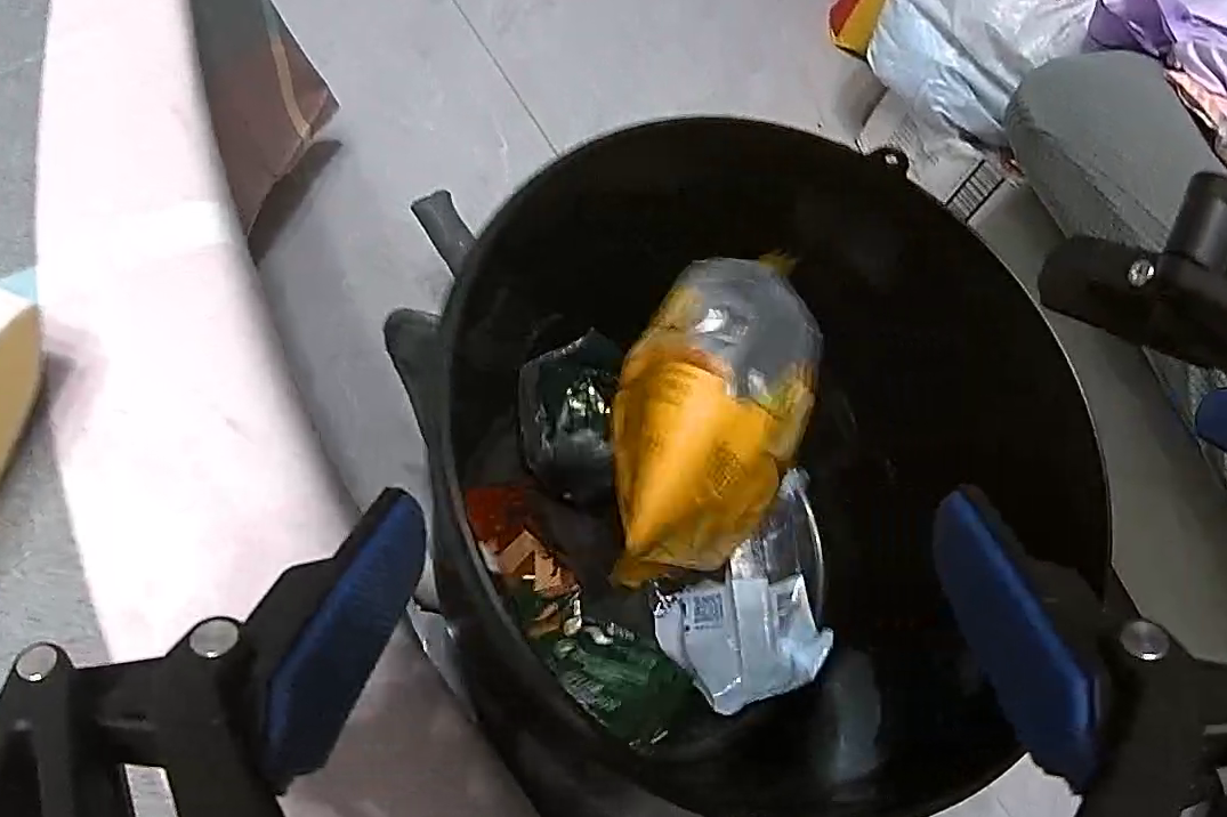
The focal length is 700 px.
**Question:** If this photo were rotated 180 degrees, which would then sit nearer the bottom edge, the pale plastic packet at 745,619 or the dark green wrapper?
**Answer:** the dark green wrapper

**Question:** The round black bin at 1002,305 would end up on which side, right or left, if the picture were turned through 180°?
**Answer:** left

